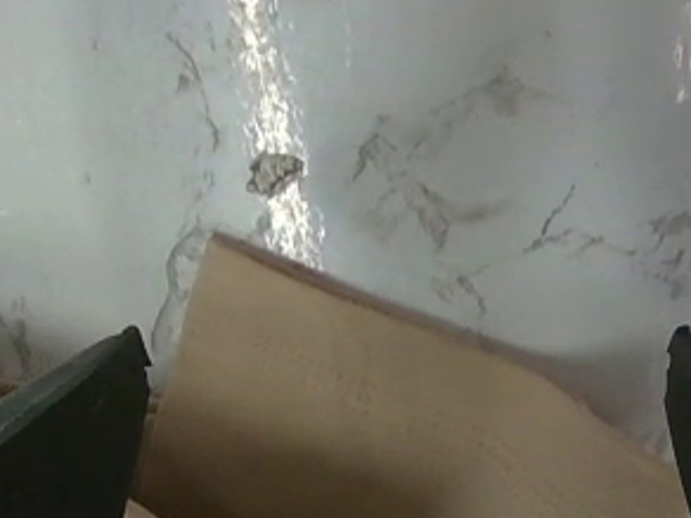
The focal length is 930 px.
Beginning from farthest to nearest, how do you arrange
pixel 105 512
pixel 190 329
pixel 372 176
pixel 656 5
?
pixel 190 329 > pixel 372 176 > pixel 656 5 > pixel 105 512

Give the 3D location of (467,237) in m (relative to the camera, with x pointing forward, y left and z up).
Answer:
(0.185, -0.025, 0.004)

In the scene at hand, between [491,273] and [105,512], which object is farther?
[491,273]

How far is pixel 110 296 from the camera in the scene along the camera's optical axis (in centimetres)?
21.2

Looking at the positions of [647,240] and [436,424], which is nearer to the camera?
[647,240]

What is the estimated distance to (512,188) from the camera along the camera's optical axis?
0.179 meters

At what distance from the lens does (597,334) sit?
0.607 ft

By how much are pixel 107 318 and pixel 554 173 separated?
0.106m

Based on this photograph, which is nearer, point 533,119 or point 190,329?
point 533,119

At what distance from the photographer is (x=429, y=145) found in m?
0.180

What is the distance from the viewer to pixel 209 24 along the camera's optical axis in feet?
0.599

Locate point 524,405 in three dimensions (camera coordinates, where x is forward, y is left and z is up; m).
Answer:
(0.195, -0.038, -0.031)

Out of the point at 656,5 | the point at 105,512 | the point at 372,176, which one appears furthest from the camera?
the point at 372,176

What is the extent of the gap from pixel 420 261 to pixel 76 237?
0.077m

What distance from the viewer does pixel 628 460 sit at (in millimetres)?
193

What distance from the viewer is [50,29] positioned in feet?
0.629

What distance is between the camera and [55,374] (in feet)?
0.420

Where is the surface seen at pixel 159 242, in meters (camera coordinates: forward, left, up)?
(0.204, 0.040, 0.004)

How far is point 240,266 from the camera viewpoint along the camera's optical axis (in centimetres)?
20.1

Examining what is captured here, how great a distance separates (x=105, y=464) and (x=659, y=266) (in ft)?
0.353

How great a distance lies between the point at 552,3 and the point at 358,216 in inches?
2.25

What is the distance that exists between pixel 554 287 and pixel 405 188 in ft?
0.118

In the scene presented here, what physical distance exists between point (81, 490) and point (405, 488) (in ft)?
0.326
